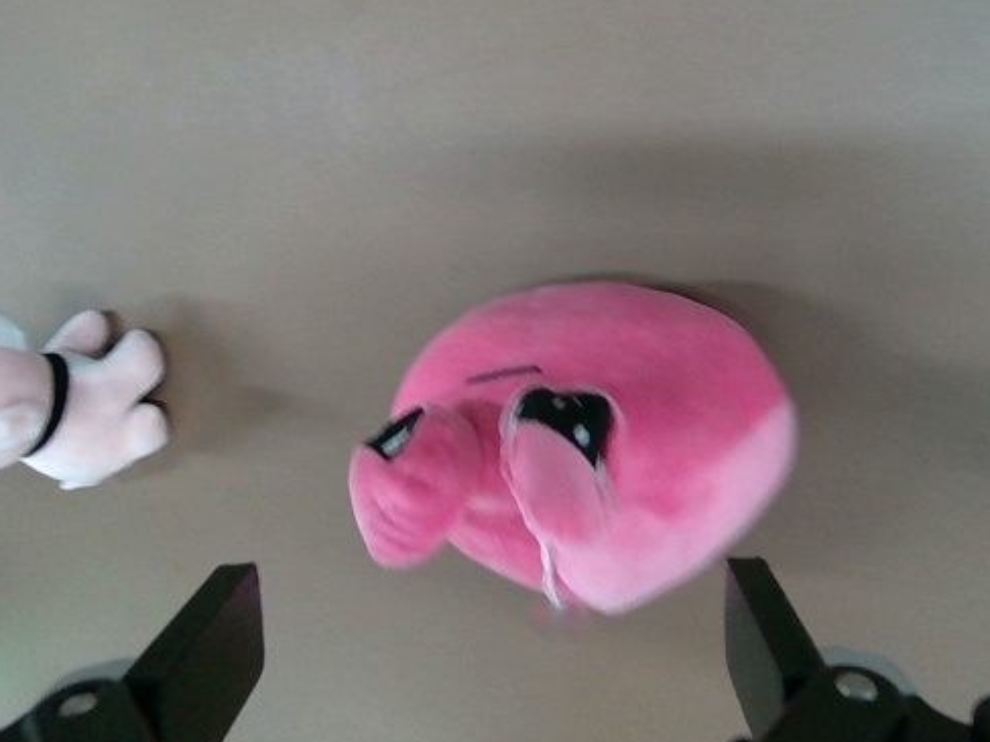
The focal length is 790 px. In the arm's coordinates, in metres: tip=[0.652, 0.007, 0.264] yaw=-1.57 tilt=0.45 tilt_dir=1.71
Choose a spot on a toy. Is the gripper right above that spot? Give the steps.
Toy: pixel (588, 436)
Going straight down, the gripper lands at: (689, 373)
Gap right in the image ~ -0.015 m
Gap up in the image ~ -0.005 m
Image right, in the arm's axes = (cos(yaw), sin(yaw)) = (cos(-1.57), sin(-1.57)) = (0.001, -1.000)
Image up, in the arm's axes = (-sin(yaw), cos(yaw)) = (1.000, 0.001)
Move = gap right * image right + gap up * image up = -0.015 * (0.001, -1.000) + (-0.005) * (1.000, 0.001) = (-0.005, 0.015) m
Goal = tip + move = (0.652, 0.007) + (-0.005, 0.015) = (0.647, 0.022) m
Length of the move = sqrt((-0.005)**2 + 0.015**2) = 0.016 m
Lined up (within 0.02 m)? 0.016 < 0.02, so yes
